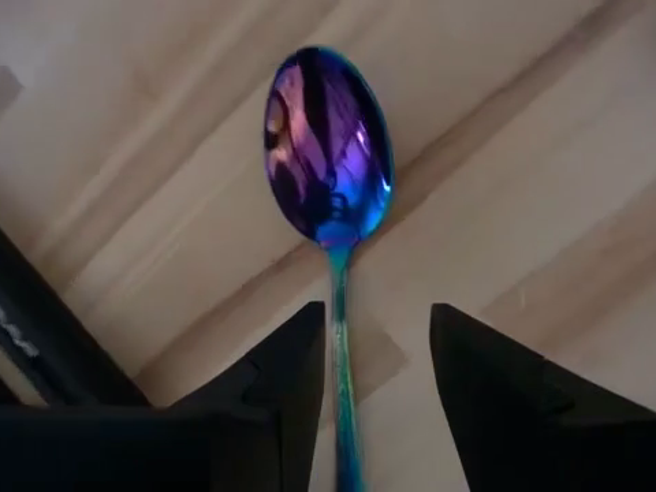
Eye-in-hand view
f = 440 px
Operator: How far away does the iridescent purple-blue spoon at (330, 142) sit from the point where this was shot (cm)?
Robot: Approximately 13.8 centimetres.
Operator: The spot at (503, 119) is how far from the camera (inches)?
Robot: Approximately 5.7 inches.
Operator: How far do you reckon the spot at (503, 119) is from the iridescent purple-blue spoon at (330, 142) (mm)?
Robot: Approximately 59 millimetres.
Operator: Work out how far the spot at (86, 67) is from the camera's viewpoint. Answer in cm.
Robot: Approximately 17.4 centimetres.
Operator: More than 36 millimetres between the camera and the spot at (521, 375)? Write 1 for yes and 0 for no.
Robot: 1
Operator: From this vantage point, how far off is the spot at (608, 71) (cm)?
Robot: Approximately 13.7 centimetres.
